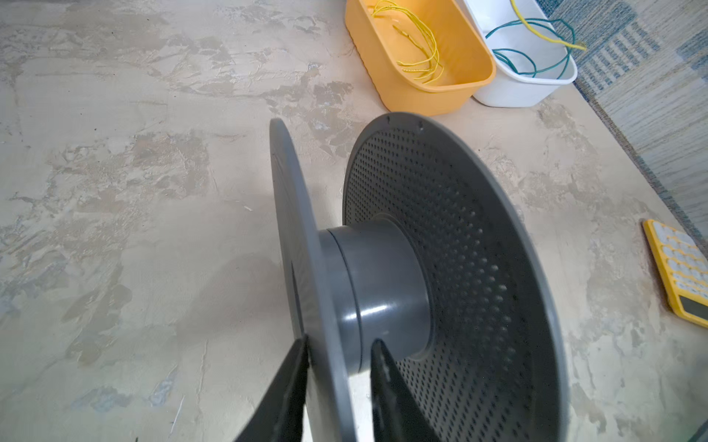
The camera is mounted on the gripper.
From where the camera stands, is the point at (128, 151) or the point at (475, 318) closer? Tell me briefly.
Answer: It looks like the point at (475, 318) is nearer.
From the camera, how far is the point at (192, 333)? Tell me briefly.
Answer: Around 0.217 m.
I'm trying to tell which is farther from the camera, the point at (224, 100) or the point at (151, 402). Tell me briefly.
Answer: The point at (224, 100), it's more distant.
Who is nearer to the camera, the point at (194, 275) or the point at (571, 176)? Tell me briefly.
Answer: It looks like the point at (194, 275) is nearer.
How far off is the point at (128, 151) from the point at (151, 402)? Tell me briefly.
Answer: Around 0.227 m, point to point.
